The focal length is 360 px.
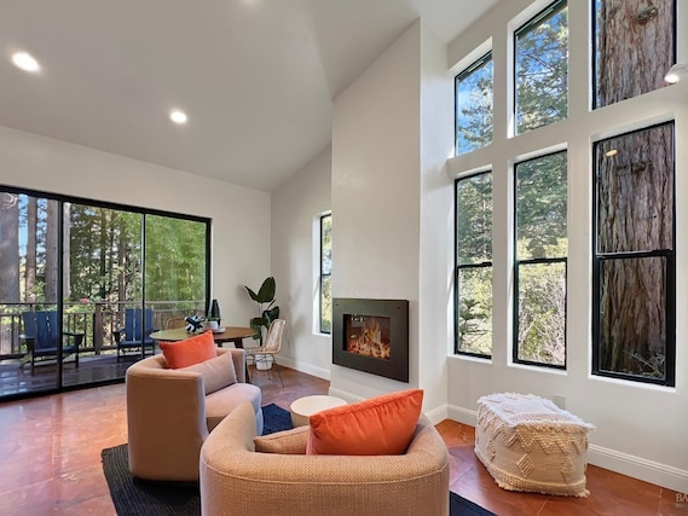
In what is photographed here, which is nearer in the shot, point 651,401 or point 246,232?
point 651,401

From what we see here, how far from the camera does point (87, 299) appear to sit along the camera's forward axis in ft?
14.9

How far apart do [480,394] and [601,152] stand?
2.25 metres

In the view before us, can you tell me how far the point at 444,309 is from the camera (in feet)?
11.9

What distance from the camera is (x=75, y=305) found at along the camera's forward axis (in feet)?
14.5

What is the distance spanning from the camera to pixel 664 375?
2505mm

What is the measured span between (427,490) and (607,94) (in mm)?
3172

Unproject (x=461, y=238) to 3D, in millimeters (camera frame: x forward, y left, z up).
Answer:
(3734, -1196, 199)

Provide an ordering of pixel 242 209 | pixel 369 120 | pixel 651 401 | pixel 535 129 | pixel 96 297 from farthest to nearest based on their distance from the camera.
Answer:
pixel 242 209 → pixel 96 297 → pixel 369 120 → pixel 535 129 → pixel 651 401

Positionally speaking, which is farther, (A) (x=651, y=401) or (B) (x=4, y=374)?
(B) (x=4, y=374)

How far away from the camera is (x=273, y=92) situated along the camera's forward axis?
3.95 metres

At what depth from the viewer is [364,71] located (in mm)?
3924

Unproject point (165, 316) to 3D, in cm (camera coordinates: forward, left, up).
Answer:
(518, 263, -85)

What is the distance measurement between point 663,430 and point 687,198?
151 centimetres

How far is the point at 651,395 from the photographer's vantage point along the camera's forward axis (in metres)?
2.46

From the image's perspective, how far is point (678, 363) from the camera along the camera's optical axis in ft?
7.84

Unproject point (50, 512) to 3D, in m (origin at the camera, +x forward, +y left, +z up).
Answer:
(2.02, 1.70, -1.47)

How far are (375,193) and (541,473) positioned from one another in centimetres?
265

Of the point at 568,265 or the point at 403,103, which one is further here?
the point at 403,103

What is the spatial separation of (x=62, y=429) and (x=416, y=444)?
348cm

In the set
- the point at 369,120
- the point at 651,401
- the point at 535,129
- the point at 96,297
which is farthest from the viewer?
the point at 96,297

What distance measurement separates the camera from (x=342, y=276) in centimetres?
414

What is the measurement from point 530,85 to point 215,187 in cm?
437
